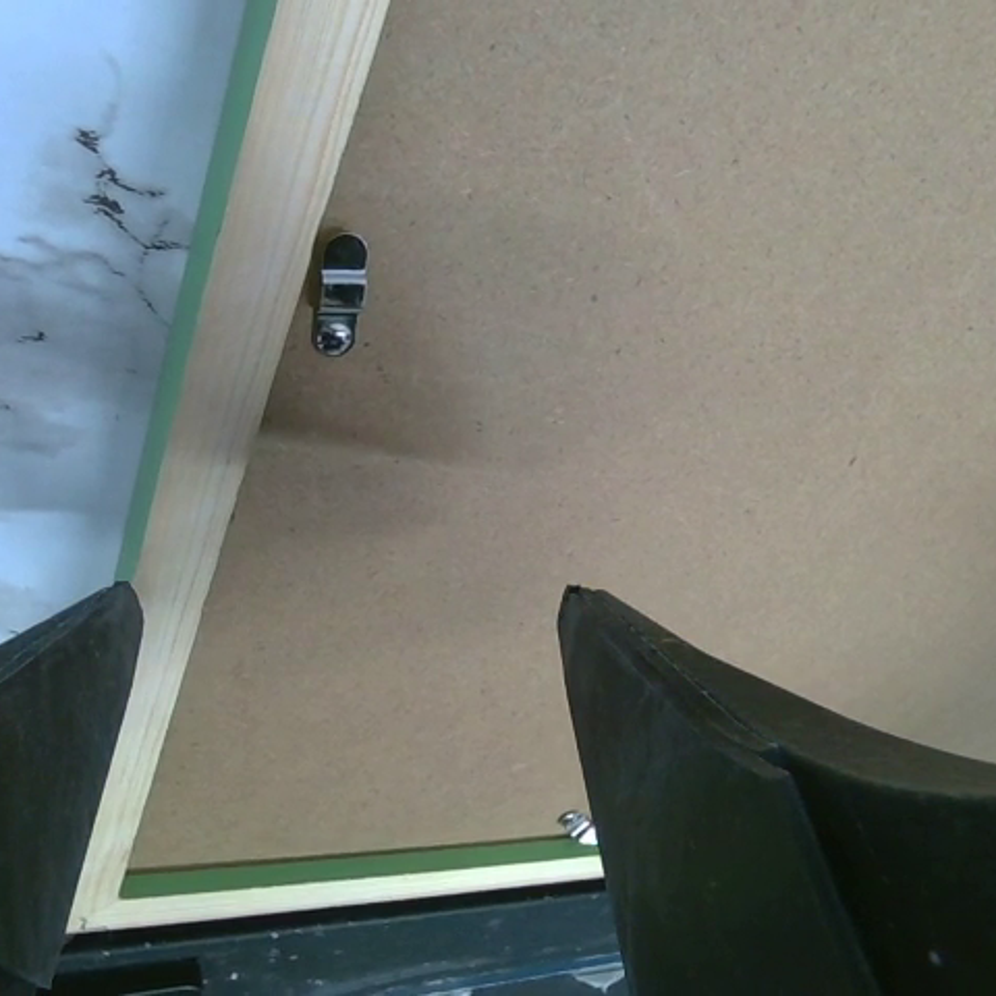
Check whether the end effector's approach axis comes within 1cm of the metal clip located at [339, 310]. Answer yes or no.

No.

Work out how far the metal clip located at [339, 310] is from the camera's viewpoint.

14.7cm.

